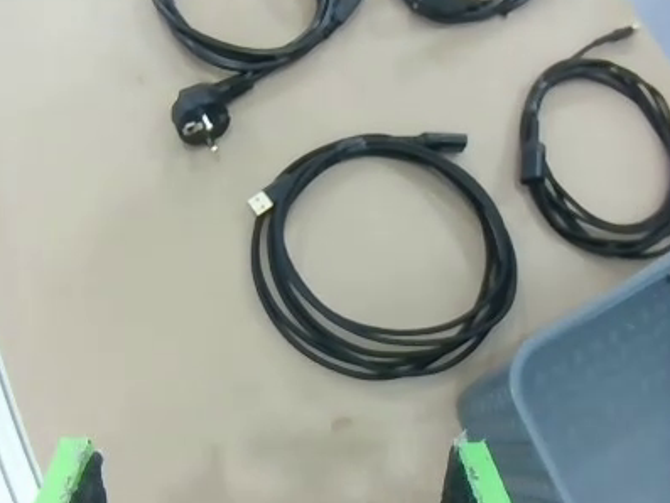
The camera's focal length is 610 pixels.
what's the real distance the large coil at (383, 255) to the spot at pixel (448, 407)
Answer: Approx. 10.8cm
Work out how far the large coil at (383, 255) is from the camera's viewpoint.
Answer: Approx. 40.5cm
Let me know the depth of the spot at pixel (448, 407).
Answer: Approx. 37.7cm
I'd like the distance from the camera to the spot at pixel (535, 255).
Answer: Approx. 41.5cm
